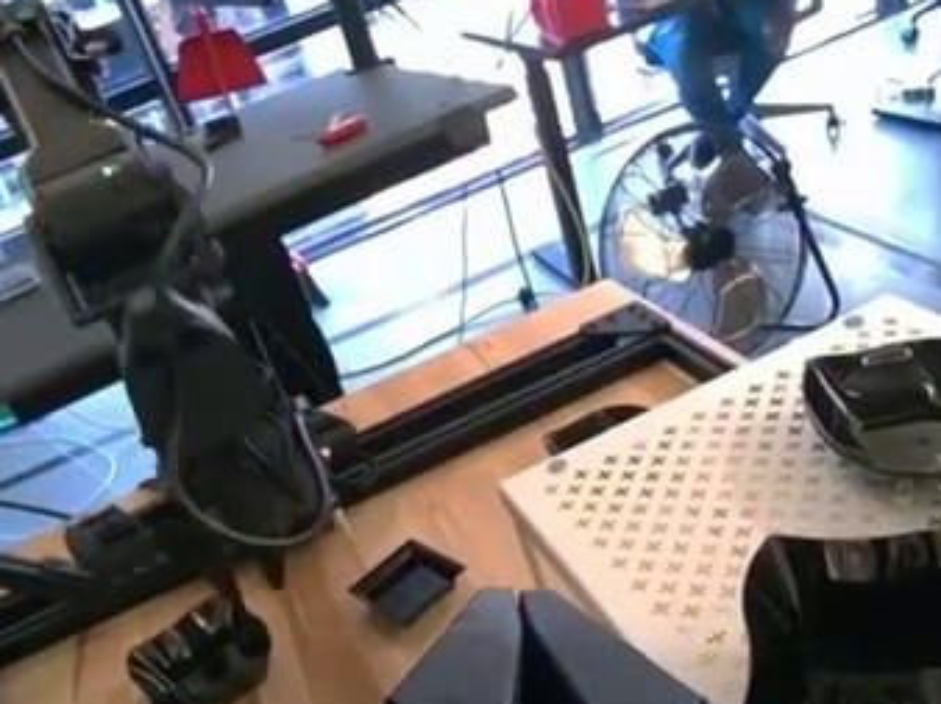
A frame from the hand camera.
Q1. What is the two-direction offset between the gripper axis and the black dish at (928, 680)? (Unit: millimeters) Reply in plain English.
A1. Correction is 140 millimetres right and 104 millimetres down.

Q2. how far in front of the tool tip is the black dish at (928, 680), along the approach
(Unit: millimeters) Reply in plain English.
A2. About 143 millimetres along the axis.

